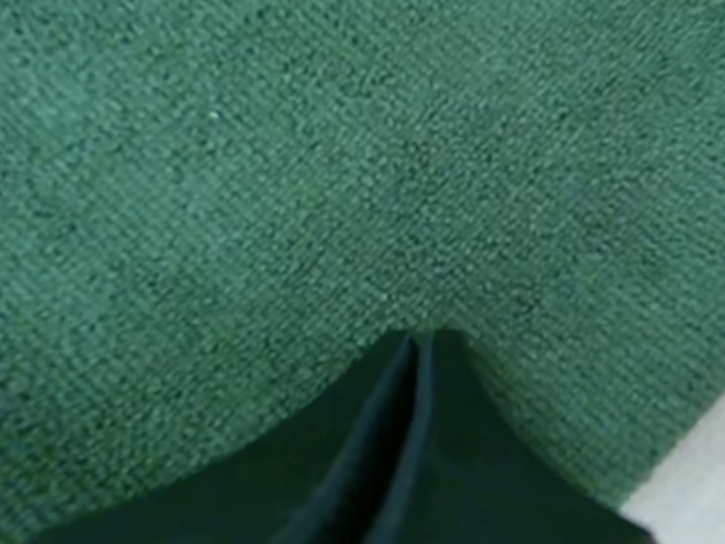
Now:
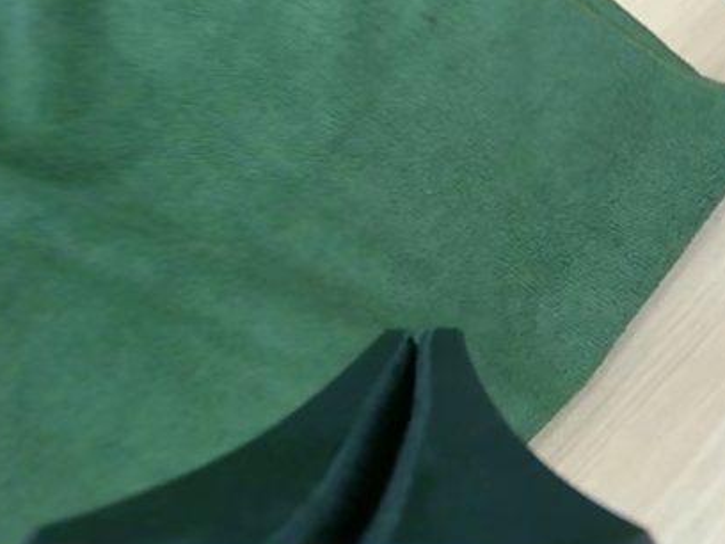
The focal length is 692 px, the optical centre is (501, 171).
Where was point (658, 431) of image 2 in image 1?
out of view
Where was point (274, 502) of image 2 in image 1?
on the gripper
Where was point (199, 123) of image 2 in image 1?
out of view
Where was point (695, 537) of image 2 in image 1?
out of view
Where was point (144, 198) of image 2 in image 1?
out of view
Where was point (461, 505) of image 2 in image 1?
on the gripper
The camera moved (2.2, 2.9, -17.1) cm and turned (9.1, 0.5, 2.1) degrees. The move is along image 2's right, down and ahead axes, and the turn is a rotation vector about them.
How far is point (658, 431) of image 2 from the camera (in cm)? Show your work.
Match in image 1: out of view, so can't triangulate
Depth ≈ 27.1 cm
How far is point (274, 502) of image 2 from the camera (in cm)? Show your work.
Match in image 1: it moves with the camera, so can't triangulate
Depth ≈ 5.8 cm
